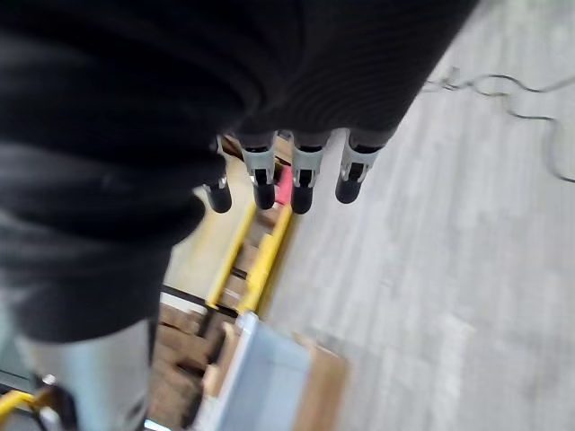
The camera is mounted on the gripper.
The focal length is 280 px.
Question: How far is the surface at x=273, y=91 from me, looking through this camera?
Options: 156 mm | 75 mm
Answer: 75 mm

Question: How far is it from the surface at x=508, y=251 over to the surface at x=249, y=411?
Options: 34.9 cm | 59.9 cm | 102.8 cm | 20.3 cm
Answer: 102.8 cm

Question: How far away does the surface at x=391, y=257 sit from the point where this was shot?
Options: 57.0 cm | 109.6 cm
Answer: 109.6 cm

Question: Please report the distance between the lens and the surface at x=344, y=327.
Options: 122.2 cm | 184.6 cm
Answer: 122.2 cm

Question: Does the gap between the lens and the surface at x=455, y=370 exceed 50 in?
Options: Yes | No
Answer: No

